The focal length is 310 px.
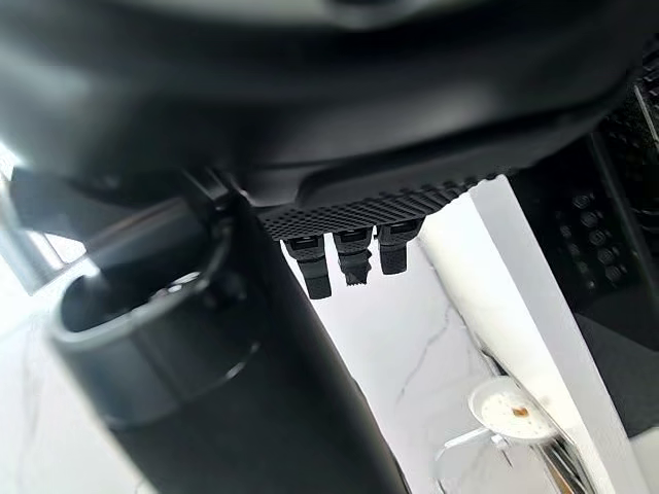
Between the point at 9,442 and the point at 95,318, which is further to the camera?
the point at 9,442

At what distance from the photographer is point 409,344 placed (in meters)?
0.699

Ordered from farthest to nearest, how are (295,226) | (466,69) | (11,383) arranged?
(11,383) > (295,226) > (466,69)

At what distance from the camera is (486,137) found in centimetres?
6.0

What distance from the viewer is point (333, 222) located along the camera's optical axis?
9.9cm

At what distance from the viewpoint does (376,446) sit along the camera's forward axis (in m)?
0.074

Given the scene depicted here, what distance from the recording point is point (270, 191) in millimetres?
64

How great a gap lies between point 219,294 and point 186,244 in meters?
0.011

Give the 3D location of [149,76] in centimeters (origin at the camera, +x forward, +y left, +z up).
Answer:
(4.2, 2.4, 2.4)

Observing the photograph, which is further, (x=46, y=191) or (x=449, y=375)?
(x=449, y=375)

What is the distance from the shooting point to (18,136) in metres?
0.045

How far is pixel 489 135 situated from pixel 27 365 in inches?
33.70

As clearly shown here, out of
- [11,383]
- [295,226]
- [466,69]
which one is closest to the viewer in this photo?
[466,69]

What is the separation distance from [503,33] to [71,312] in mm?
80

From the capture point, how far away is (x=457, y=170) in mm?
69

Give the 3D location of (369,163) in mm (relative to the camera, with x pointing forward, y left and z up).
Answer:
(62, -8, 19)

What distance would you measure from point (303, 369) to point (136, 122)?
51mm

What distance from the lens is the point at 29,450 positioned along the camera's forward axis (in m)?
0.619

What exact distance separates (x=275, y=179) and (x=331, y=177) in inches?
0.44

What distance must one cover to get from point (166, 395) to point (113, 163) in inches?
1.51

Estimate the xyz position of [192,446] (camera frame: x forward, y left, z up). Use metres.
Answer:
(0.053, 0.023, -0.032)

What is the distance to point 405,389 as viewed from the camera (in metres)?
0.717

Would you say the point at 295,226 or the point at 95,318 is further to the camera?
the point at 295,226
